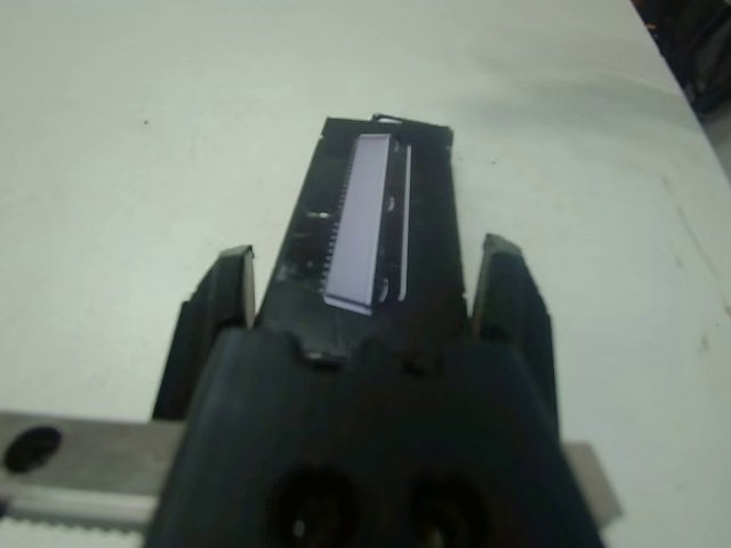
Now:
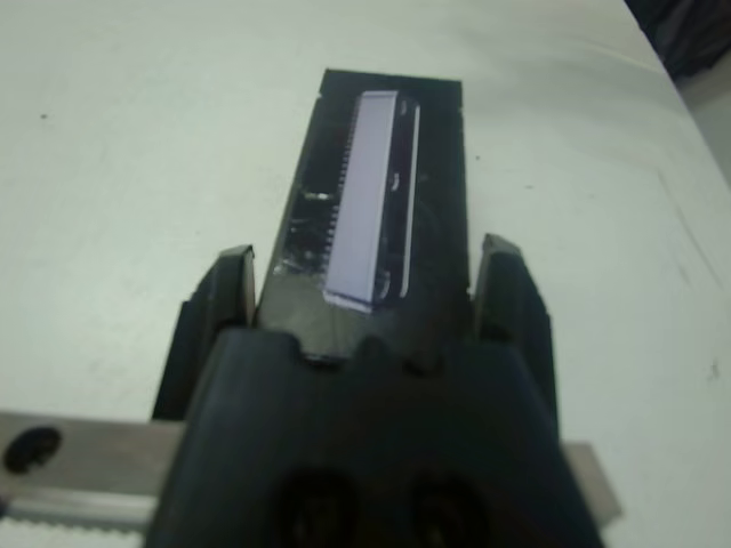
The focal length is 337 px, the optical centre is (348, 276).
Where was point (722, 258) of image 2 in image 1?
[724, 256]
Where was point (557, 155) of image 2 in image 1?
[569, 163]
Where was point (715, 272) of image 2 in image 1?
[715, 267]
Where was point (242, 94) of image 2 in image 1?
[300, 111]
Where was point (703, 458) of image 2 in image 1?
[688, 418]
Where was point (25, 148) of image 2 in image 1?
[137, 146]
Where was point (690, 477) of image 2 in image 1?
[674, 432]
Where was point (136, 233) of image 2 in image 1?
[218, 211]
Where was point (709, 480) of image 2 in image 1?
[694, 437]
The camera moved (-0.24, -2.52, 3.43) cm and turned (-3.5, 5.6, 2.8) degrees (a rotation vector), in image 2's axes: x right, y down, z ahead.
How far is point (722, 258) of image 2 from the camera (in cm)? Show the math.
In image 1: (724, 256)
Lens distortion: too large to triangulate
Depth by eye ≈ 17.7 cm
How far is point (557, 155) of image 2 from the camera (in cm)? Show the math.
In image 1: (569, 163)
Lens distortion: small
With the camera's turn undone = (569, 163) rotated by (3.5, -5.6, -2.8) degrees = (523, 137)
Parallax in x = 523 − 557 = -34 px
Pixels from centre = 523 − 348 = 175 px
Depth = (focal length × move right − pixels from centre × move ahead) ÷ parallax = (337 × (-0.24) − 175 × 3.43) ÷ (-34) = (-80.88 − 600.25) ÷ (-34) = -681.13 ÷ (-34) = 20.0 cm
